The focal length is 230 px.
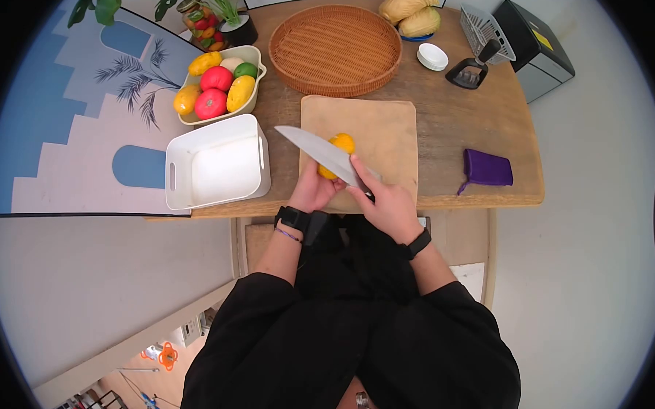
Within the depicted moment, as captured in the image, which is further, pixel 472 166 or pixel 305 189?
pixel 472 166

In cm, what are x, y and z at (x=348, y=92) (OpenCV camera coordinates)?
(5.0, -26.7, 48.4)

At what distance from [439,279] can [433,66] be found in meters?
0.546

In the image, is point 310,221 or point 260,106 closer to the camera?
point 310,221

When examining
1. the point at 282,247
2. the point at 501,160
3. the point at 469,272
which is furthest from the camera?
the point at 469,272

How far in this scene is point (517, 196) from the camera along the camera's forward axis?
471 mm

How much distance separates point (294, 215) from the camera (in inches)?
16.07

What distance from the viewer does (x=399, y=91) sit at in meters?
0.506

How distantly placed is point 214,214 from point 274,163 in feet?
0.634

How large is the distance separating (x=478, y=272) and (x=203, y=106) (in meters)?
1.695

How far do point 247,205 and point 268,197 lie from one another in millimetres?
59

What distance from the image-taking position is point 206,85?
404mm

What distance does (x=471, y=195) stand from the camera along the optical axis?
478 mm

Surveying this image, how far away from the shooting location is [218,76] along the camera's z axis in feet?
1.328

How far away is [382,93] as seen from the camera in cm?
50.9

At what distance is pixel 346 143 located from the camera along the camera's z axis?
385mm

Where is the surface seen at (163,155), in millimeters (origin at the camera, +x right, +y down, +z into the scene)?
(-384, -123, 415)

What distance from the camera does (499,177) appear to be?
446mm

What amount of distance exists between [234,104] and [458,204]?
56.4 cm

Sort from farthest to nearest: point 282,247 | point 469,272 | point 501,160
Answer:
point 469,272, point 501,160, point 282,247

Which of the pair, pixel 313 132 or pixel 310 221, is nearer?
pixel 310 221

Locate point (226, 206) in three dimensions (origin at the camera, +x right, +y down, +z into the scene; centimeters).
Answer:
(-23.9, 0.3, 49.4)

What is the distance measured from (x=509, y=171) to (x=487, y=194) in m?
0.095
